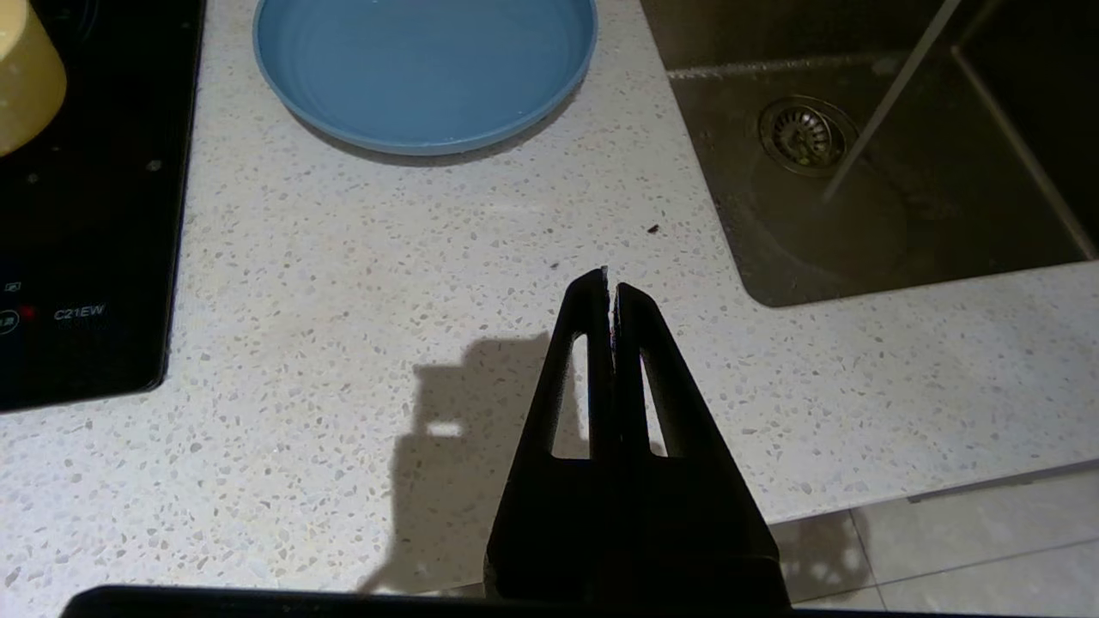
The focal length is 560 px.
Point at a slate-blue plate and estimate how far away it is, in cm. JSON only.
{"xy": [426, 69], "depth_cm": 34.1}
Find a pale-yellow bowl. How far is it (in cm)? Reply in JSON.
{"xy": [27, 78], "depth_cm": 29.0}
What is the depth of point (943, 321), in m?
0.294
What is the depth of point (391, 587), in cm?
23.1
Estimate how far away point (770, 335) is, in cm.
28.4
